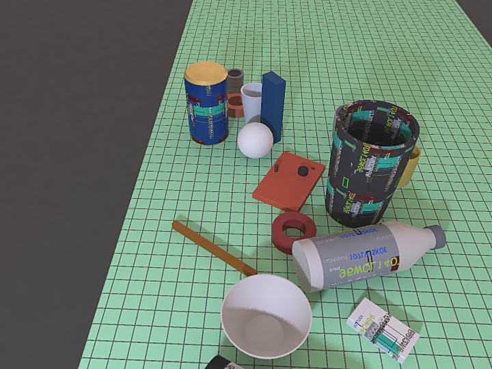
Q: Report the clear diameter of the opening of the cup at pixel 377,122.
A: roughly 88 mm
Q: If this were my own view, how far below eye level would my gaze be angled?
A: roughly 45 deg
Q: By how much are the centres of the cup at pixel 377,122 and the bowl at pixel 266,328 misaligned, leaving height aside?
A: roughly 237 mm
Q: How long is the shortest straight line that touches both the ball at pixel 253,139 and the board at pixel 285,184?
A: roughly 18 mm
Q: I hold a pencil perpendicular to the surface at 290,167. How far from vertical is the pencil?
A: roughly 0 deg
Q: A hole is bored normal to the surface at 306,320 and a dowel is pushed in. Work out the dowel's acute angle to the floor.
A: roughly 24 deg
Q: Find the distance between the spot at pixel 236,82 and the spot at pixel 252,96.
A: roughly 73 mm
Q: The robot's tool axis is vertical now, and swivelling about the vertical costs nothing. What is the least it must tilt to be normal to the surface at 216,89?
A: roughly 90 deg
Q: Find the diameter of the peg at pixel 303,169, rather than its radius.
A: roughly 16 mm
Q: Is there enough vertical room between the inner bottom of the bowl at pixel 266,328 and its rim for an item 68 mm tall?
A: no
